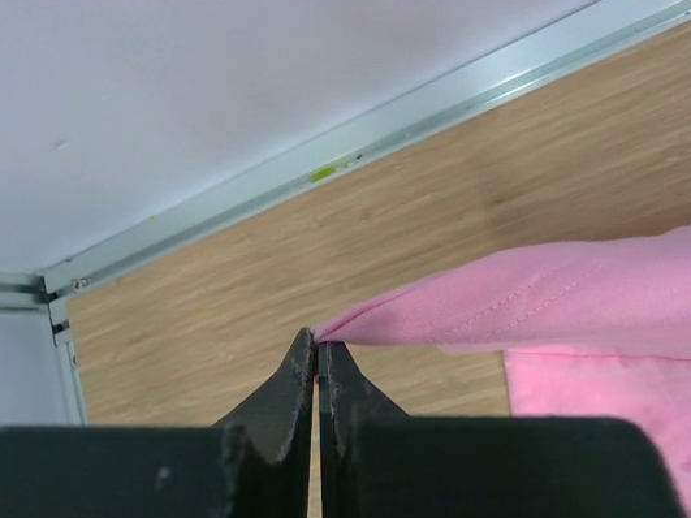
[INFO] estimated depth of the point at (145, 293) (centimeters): 38.9
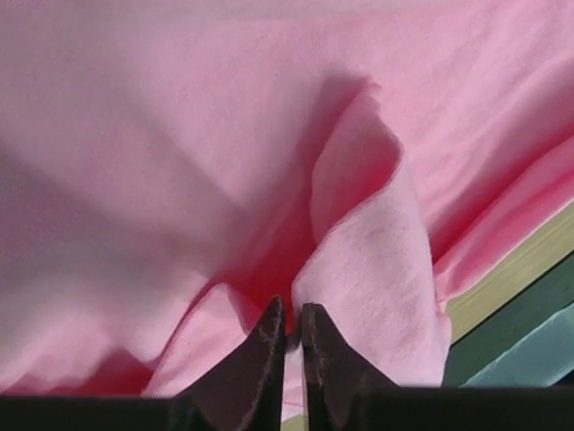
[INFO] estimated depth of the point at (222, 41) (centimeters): 12.0
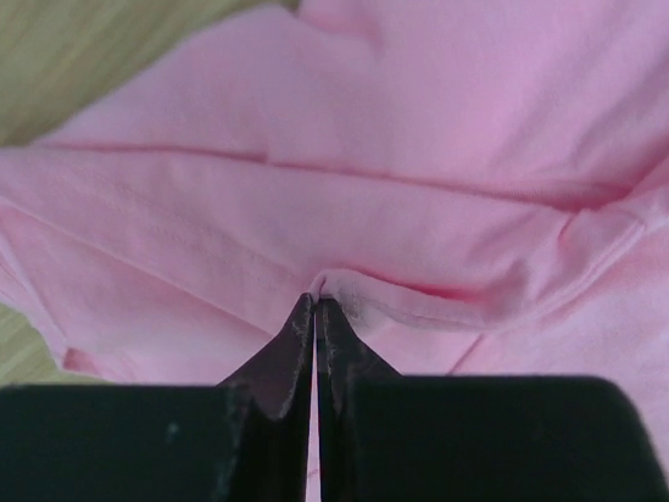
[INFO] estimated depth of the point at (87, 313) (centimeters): 16.7
